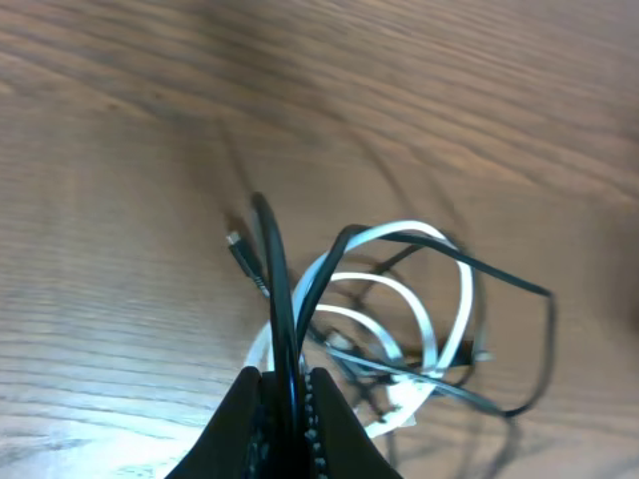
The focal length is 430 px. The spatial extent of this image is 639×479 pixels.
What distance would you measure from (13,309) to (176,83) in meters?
0.154

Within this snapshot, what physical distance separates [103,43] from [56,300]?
147 millimetres

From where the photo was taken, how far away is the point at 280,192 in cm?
26.5

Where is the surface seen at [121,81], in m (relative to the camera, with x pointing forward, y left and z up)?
(0.240, 0.114, 0.091)

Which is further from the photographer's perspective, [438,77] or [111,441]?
[438,77]

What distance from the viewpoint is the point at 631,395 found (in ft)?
1.112

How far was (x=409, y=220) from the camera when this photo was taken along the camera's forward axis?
0.956 feet

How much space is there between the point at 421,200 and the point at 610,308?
0.174 meters

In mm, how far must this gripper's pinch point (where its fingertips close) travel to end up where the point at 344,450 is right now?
35

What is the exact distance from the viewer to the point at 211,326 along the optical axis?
9.68 inches

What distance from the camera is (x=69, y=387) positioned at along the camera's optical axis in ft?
0.722

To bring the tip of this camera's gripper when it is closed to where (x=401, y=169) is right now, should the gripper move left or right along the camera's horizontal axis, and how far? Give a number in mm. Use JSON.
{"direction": "right", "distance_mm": 62}

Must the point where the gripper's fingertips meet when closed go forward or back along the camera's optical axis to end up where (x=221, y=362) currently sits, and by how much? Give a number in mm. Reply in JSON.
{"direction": "forward", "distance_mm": 152}

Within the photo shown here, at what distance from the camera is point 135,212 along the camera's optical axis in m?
0.237

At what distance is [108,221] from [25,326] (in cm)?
6.9

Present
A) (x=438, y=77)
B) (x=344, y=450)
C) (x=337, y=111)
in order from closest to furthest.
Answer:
(x=344, y=450), (x=337, y=111), (x=438, y=77)

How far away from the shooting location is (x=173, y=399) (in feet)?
0.776

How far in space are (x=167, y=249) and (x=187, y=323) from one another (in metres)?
0.044

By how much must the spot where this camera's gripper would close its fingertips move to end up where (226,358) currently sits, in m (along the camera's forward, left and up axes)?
(0.153, 0.046, -0.035)

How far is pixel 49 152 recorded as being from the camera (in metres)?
0.225

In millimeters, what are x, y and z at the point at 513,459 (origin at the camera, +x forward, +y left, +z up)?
(303, -131, -150)

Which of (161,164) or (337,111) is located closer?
(161,164)

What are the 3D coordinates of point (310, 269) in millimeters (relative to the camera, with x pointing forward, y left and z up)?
(264, 6, -18)

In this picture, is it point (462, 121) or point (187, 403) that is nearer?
point (187, 403)

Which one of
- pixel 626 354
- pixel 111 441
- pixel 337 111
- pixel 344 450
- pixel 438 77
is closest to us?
pixel 344 450

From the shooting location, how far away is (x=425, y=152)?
0.299m

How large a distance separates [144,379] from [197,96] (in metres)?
0.167
